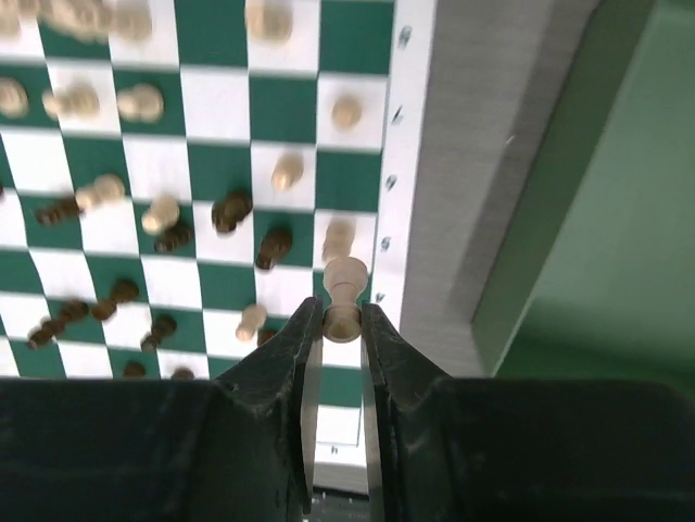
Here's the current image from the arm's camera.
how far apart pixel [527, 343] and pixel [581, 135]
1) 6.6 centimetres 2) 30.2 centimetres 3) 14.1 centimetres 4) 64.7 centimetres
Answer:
3
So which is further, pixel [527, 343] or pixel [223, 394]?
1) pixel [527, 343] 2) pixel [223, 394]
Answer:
1
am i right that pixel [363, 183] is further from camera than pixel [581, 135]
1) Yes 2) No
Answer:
1
